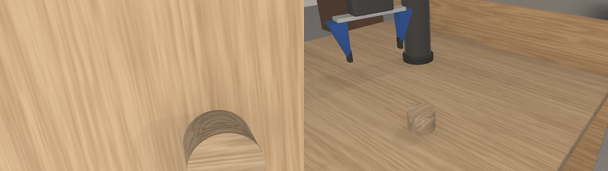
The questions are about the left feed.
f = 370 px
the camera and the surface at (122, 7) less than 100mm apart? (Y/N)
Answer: N
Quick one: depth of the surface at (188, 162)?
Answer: 24.7cm
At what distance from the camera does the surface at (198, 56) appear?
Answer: 26.4cm
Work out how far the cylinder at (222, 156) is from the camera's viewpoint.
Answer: 24.5cm
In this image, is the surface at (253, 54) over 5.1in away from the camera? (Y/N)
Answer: Y
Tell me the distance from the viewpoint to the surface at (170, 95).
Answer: 27.4cm
